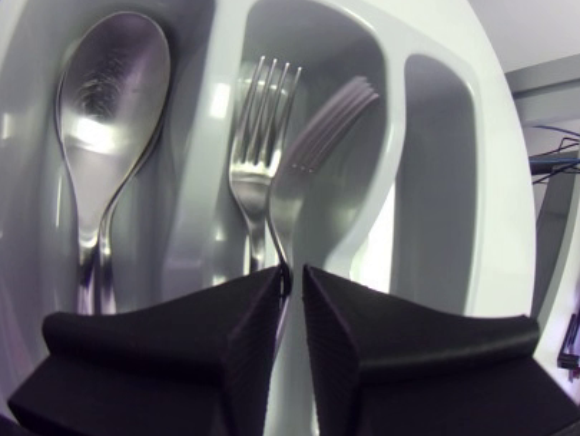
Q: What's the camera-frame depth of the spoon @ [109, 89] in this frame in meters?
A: 0.094
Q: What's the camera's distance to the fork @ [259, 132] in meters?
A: 0.137
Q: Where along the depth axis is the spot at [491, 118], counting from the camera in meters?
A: 0.255
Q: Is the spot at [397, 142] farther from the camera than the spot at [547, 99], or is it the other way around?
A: spot at [547, 99]
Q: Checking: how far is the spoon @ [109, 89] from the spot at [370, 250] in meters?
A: 0.141
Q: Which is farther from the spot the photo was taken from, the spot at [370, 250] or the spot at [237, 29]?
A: spot at [370, 250]
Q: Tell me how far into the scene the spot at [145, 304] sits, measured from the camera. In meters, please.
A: 0.117
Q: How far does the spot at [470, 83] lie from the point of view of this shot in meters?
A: 0.134
